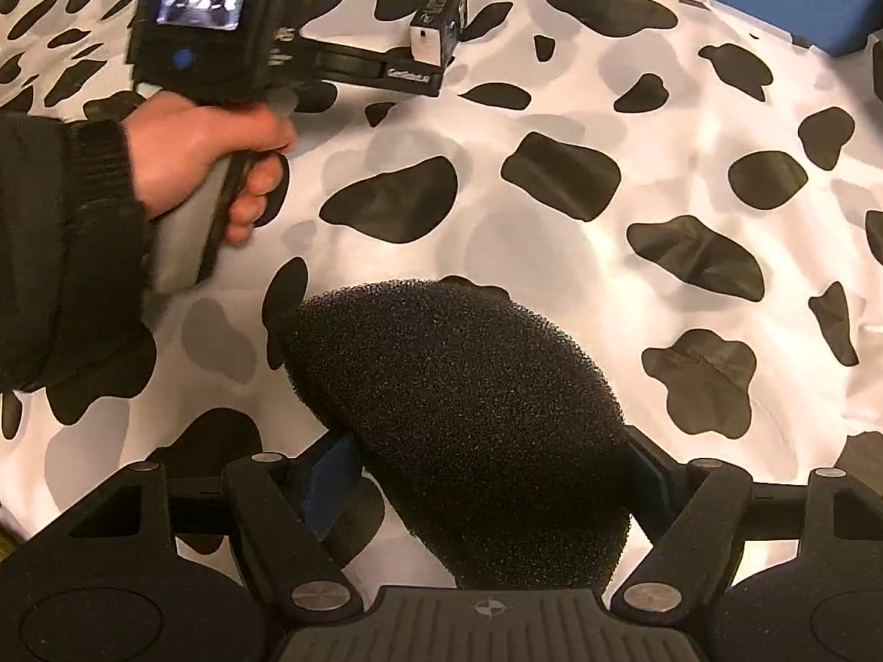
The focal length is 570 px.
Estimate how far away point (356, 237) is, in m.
0.316
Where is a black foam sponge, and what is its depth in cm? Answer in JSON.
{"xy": [486, 423], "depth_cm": 11.5}
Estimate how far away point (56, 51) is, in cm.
46.5
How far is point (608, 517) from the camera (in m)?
0.108
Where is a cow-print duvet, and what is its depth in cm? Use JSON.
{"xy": [804, 260], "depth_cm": 30.1}
